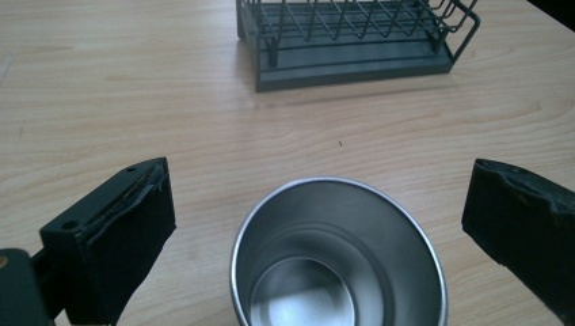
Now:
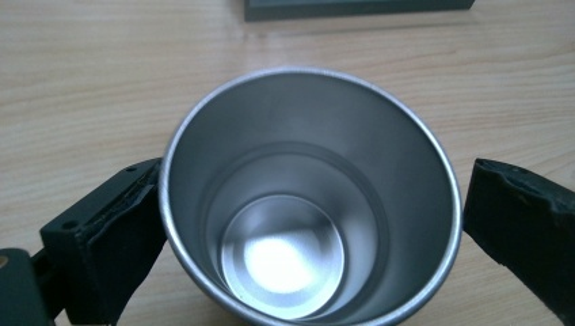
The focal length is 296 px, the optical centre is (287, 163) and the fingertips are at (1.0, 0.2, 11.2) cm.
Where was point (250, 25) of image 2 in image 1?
[260, 95]
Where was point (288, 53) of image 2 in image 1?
[295, 122]
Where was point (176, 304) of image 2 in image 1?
out of view
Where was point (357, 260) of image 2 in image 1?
[366, 316]
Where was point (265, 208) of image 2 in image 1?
[285, 269]
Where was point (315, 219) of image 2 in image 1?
[327, 278]
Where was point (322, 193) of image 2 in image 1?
[332, 255]
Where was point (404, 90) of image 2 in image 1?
[398, 153]
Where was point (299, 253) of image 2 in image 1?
[315, 310]
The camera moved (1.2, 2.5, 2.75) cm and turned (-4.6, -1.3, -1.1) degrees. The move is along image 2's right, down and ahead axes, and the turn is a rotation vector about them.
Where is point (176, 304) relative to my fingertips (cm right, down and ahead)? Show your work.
In image 1: out of view, so can't triangulate
Depth ≈ 13.3 cm
Right of the camera = (x - centre x) × depth / focal length = (176 - 287) × 13.3 / 296 = -5.0 cm
Down from the camera = (y - centre y) × depth / focal length = (304 - 163) × 13.3 / 296 = 6.3 cm
From the fingertips = (right, down, depth) - fingertips = (-5.0, 6.3, 13.3) - (1.0, 0.2, 11.2) = (-6.0, 6.1, 2.1) cm
Is that point where the fingertips would close? no
